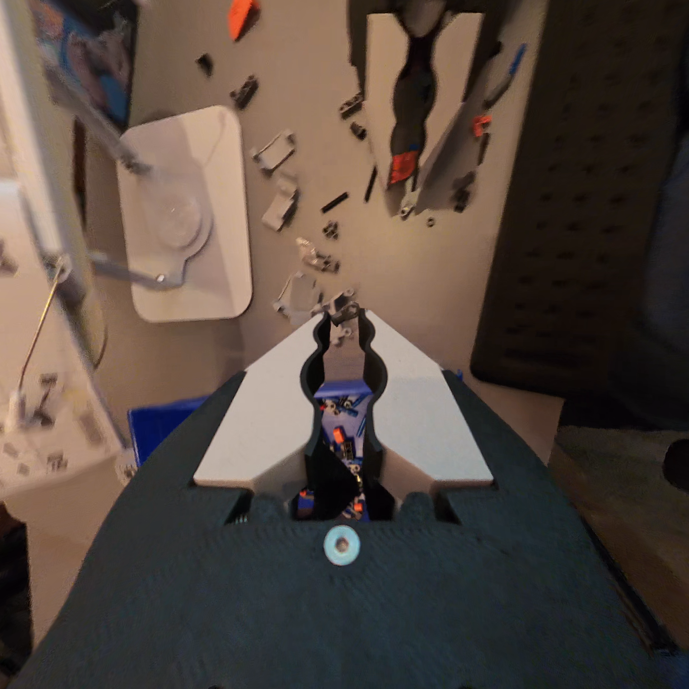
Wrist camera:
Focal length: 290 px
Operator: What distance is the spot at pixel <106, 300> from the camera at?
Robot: around 38.2 cm
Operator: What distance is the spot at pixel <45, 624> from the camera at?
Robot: around 51.3 cm
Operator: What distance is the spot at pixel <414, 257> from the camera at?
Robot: around 28.3 cm
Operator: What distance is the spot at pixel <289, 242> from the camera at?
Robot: around 31.3 cm
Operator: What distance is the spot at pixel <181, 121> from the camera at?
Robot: around 32.4 cm
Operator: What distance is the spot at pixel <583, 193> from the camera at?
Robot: around 22.6 cm
